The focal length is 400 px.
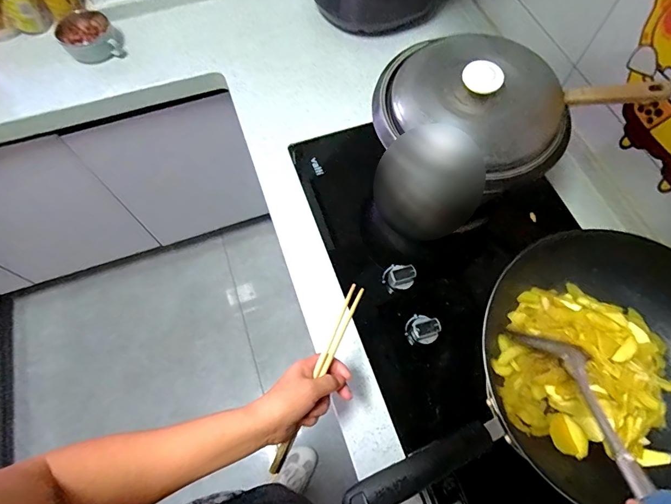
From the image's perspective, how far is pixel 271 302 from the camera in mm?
1487

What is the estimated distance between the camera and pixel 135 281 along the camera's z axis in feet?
4.930

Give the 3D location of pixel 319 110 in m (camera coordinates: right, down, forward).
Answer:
(-0.033, -0.299, 0.840)

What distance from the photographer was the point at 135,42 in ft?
2.994

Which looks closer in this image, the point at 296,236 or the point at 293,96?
the point at 296,236

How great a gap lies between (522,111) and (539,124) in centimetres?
2.9

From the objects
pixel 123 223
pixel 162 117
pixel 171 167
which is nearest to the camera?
pixel 162 117

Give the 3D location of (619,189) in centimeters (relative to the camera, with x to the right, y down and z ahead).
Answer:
(51.0, -11.3, 70.0)

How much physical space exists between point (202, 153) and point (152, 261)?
1.830ft

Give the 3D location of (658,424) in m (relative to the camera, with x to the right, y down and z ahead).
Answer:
(0.400, 0.213, 0.485)

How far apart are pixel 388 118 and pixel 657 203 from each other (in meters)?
0.480

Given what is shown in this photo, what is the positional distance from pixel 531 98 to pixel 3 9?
43.11 inches

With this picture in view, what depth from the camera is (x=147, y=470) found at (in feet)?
1.258

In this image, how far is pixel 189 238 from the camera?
150.0cm

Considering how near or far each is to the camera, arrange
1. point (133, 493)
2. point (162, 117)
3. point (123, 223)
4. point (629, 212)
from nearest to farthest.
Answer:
point (133, 493), point (629, 212), point (162, 117), point (123, 223)

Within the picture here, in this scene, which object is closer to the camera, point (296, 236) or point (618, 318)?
point (618, 318)

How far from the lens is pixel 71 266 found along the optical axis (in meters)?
1.355

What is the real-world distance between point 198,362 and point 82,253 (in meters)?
0.528

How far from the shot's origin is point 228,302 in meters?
1.487

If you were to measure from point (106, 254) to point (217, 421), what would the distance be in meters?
1.192

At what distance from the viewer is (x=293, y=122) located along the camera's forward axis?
82.5 cm

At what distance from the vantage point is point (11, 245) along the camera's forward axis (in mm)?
1177

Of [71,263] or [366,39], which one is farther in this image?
[71,263]
